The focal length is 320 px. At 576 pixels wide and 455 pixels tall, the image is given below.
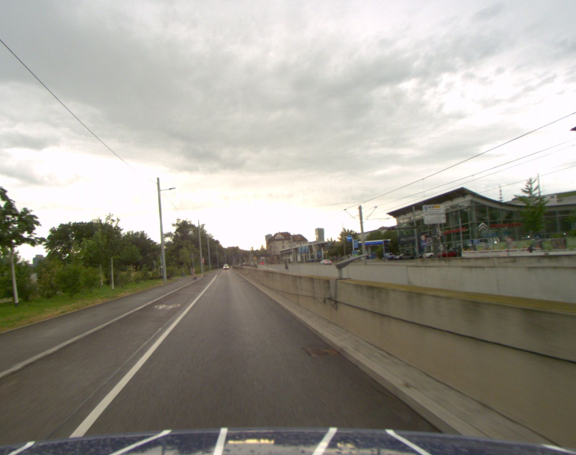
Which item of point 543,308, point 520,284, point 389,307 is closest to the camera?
point 389,307

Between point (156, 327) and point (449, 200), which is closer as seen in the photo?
point (156, 327)

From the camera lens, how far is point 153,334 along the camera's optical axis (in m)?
7.33

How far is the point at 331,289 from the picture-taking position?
7.27 m

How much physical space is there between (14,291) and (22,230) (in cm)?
450

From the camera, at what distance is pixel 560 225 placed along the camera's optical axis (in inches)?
2690

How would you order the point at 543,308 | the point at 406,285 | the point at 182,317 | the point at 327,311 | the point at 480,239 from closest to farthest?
the point at 327,311
the point at 182,317
the point at 543,308
the point at 406,285
the point at 480,239

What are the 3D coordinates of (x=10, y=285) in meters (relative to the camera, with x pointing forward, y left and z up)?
(15.04, 15.44, -3.12)

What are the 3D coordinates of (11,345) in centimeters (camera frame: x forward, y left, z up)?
(600, 628, -264)

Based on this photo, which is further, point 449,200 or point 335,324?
point 449,200

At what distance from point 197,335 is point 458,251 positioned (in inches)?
2583

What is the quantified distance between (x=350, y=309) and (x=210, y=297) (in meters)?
11.2

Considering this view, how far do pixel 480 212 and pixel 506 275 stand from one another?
55.3m

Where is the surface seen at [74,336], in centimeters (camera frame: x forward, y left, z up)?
(688, 529, -268)

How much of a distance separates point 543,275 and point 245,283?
720 inches

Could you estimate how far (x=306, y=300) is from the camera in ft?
30.5

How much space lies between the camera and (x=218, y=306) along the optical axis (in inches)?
493

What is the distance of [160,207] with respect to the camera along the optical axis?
106ft

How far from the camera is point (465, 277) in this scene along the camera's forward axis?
1765 cm

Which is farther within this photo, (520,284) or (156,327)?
(520,284)

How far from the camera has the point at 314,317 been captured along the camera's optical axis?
8.68m

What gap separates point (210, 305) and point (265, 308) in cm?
267

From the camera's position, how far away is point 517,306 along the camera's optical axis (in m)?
14.8
